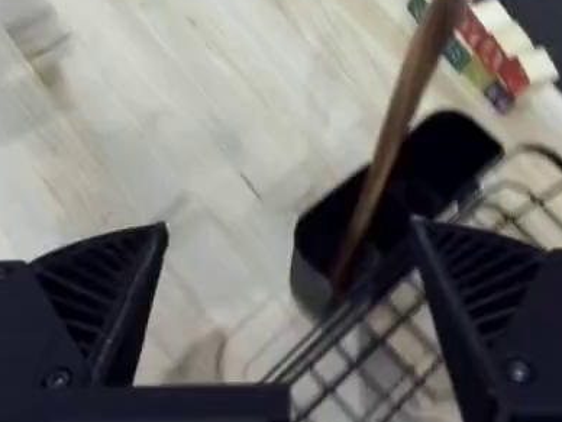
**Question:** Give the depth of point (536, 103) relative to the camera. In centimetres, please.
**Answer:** 51.7 cm

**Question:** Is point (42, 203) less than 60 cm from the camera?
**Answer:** Yes

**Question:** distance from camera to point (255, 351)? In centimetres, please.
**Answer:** 41.1 cm

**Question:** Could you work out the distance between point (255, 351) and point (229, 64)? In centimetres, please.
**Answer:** 25.7 cm

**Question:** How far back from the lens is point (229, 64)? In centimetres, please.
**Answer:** 48.7 cm

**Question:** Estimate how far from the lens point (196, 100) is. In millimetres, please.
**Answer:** 471 mm

